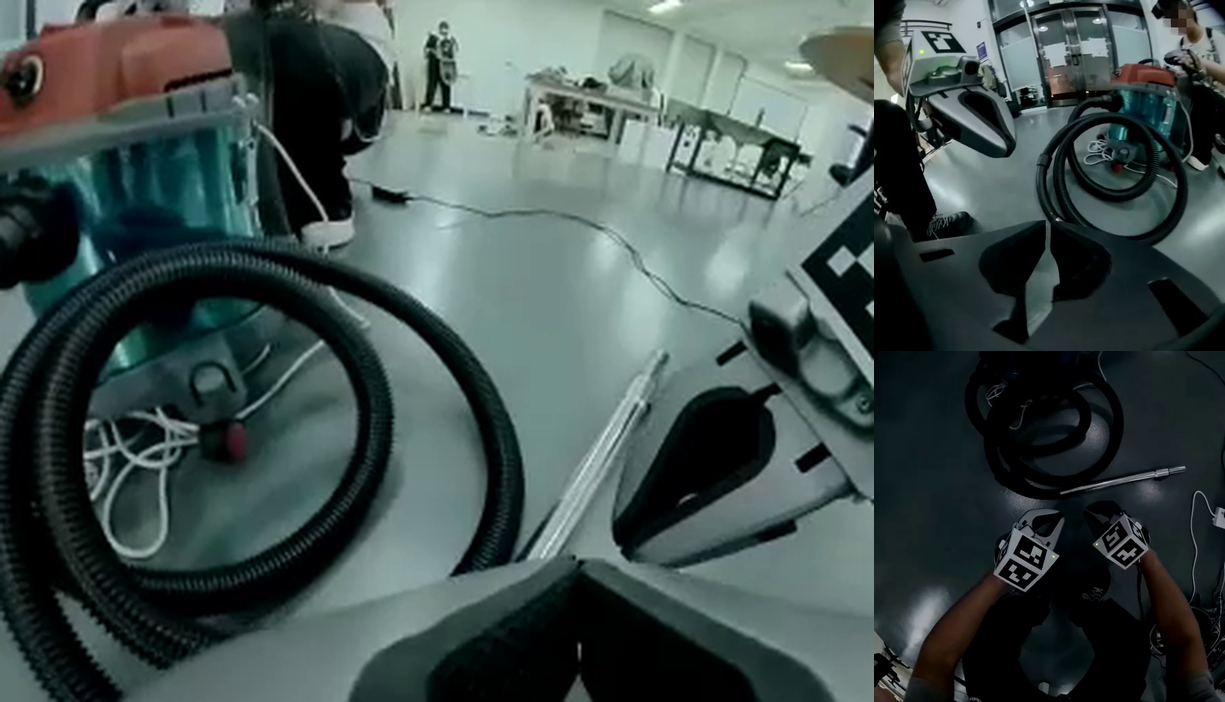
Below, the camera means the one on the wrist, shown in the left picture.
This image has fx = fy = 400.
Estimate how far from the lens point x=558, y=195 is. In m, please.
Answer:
1.511
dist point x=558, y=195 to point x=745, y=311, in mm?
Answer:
948
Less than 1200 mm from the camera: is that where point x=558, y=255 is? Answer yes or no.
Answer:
yes
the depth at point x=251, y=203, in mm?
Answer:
532
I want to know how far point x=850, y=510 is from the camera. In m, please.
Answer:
0.310
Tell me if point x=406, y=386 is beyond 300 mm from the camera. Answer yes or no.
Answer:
yes
